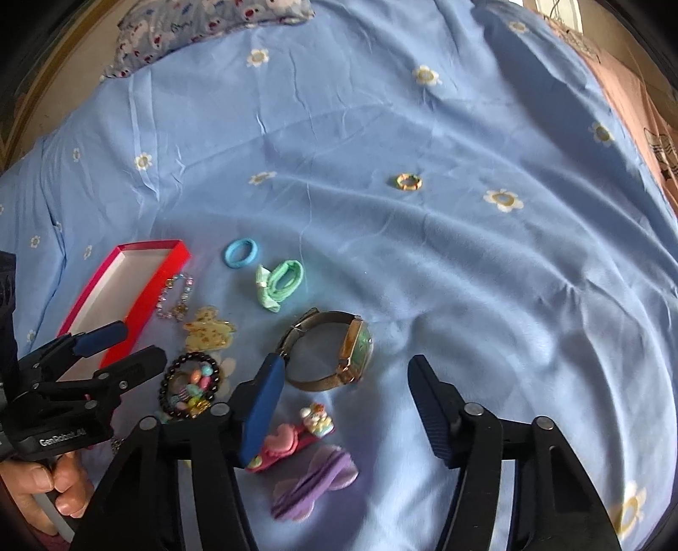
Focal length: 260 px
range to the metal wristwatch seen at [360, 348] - 15.2cm.
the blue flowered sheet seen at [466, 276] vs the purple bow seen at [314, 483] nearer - The purple bow.
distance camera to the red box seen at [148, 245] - 30.6cm.
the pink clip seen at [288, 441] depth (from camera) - 12.3cm.
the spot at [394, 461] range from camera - 10.9cm.
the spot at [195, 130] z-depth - 39.2cm.
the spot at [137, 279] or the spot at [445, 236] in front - The spot at [445, 236].
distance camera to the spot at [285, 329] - 18.8cm.
